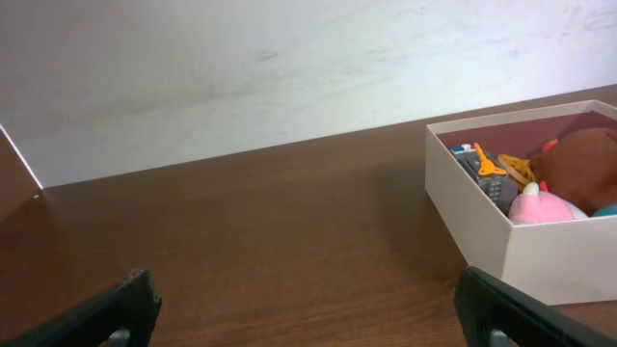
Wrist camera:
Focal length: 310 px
Straight-line range from the fingertips to the brown plush at (575, 168): thirty-three centimetres.
Straight-line range from the fingertips to the pink toy at (538, 207): twenty-eight centimetres.
